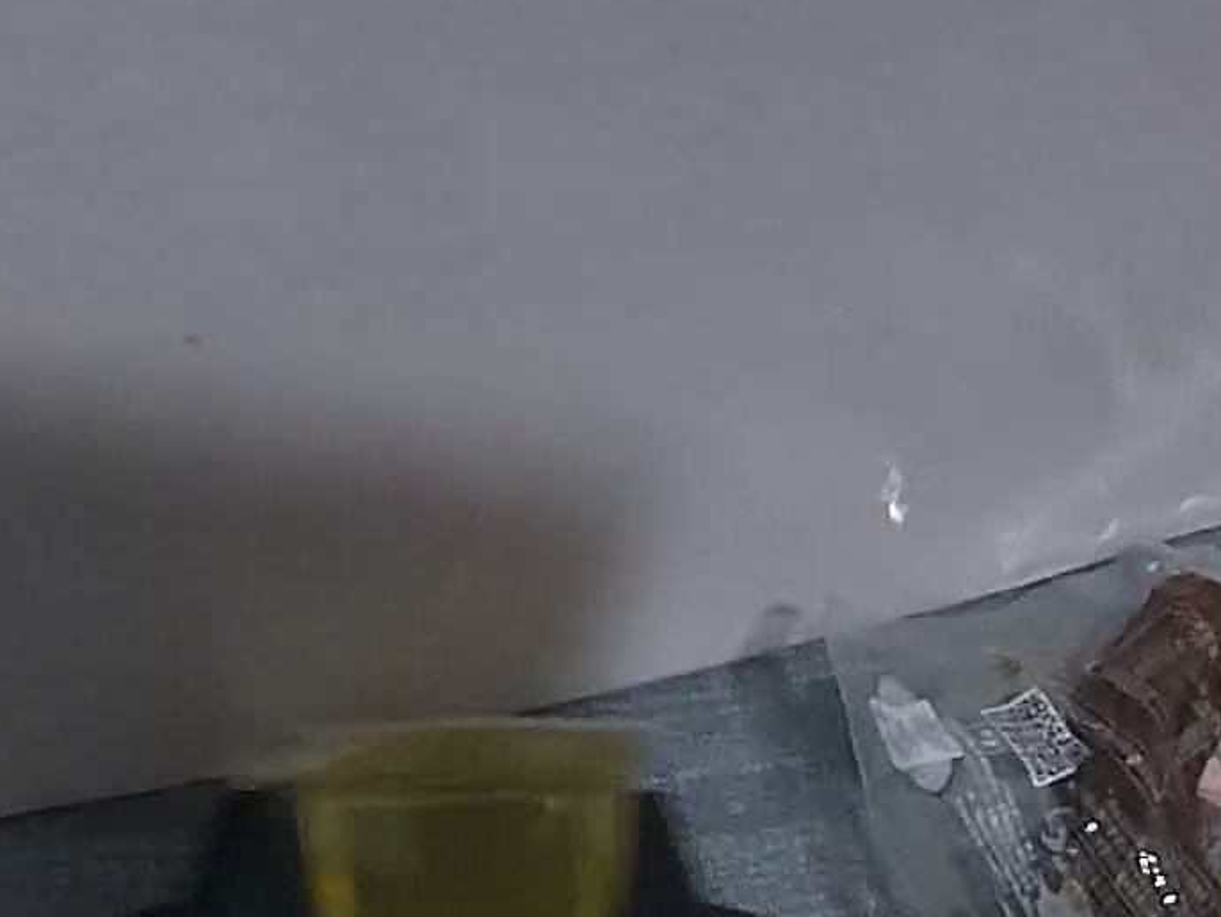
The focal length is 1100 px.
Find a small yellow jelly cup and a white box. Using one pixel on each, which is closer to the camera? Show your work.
Small yellow jelly cup: pixel (465, 884), depth ~ 10.7 cm
White box: pixel (399, 162), depth ~ 6.8 cm
Compare the depths: 6.8 < 10.7
Closer: white box
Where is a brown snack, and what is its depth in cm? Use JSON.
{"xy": [1164, 786], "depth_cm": 14.0}
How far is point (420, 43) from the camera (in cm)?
6.1
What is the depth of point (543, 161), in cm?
7.1
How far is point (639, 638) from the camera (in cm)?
13.4
